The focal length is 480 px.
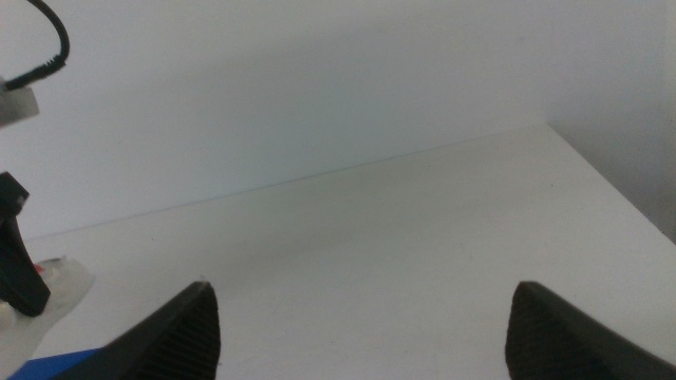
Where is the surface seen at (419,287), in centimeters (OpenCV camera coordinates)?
(7.4, 7.9, 39.7)

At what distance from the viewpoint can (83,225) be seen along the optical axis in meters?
0.704

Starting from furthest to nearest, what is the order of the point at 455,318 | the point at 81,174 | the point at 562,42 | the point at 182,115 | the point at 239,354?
the point at 81,174
the point at 182,115
the point at 562,42
the point at 239,354
the point at 455,318

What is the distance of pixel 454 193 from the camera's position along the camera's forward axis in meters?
0.518

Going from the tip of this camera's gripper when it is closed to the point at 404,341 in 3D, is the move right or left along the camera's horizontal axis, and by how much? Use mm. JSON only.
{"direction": "right", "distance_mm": 46}

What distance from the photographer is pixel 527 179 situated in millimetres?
508

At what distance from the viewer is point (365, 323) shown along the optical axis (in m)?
0.377

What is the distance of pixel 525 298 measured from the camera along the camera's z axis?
108 mm

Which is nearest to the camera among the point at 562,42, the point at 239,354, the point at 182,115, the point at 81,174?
the point at 239,354

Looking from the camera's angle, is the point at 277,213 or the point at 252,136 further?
the point at 252,136

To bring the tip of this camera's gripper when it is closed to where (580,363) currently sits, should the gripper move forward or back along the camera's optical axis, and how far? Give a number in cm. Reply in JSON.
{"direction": "back", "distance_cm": 3.2}

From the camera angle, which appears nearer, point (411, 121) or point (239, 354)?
point (239, 354)

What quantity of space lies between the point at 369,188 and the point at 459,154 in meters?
0.125

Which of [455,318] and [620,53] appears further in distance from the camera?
[620,53]

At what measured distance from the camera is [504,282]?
378mm

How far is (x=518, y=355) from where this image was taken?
113 mm

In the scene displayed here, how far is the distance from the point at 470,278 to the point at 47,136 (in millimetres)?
569

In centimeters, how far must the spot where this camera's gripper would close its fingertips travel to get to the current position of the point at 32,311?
27.3

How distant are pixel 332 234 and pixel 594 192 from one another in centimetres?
25.8

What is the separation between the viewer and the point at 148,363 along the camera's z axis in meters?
0.082

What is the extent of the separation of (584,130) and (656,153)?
10.9 cm

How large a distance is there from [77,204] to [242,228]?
10.96 inches

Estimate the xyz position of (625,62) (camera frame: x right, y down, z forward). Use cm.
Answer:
(35.6, -15.7, 57.9)

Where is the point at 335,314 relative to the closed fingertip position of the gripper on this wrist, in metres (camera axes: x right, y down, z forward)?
(-0.004, 0.069, 0.277)

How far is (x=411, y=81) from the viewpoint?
0.594 m

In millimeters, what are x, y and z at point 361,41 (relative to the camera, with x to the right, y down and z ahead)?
(37, -181, 572)

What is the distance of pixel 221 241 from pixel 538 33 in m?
0.447
